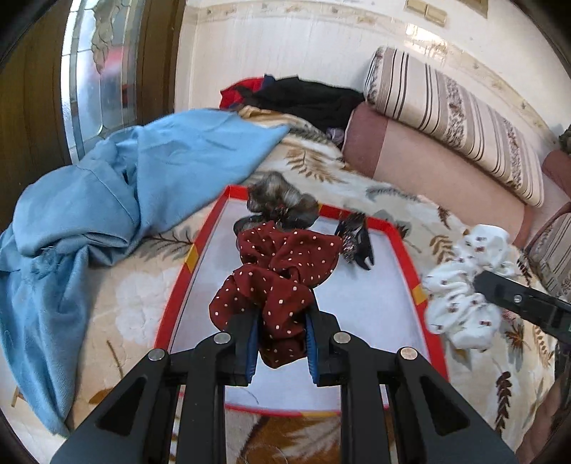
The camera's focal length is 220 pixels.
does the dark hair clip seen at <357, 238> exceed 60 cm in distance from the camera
No
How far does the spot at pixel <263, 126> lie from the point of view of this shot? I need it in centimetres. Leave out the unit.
54.9
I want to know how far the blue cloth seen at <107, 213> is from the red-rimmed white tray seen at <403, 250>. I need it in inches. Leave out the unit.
15.1
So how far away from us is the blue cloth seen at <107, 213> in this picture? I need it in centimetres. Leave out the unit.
18.5
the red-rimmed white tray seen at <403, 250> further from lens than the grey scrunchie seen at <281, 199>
Yes
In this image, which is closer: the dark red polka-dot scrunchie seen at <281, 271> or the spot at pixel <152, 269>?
dark red polka-dot scrunchie seen at <281, 271>
